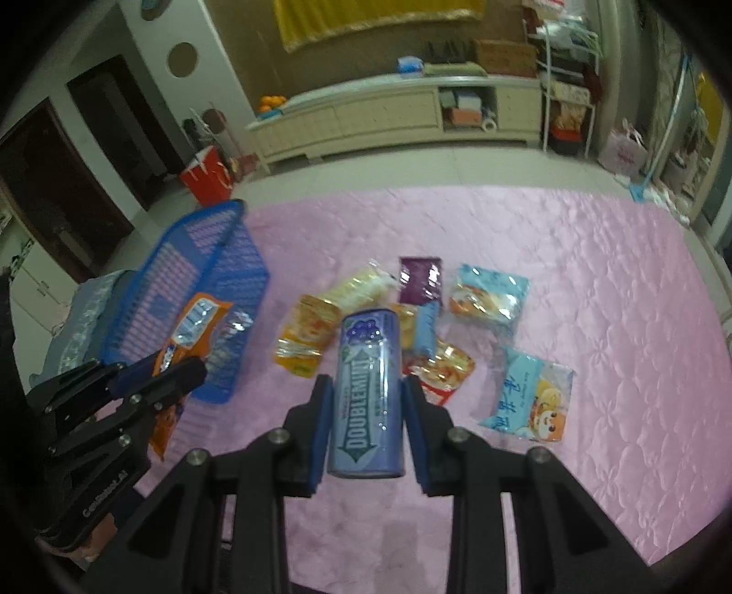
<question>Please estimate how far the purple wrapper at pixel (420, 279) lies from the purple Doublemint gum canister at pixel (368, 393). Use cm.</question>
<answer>23.9</answer>
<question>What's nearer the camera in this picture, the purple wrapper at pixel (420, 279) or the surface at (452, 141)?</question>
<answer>purple wrapper at pixel (420, 279)</answer>
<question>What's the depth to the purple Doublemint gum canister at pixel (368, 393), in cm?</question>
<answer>10.9</answer>
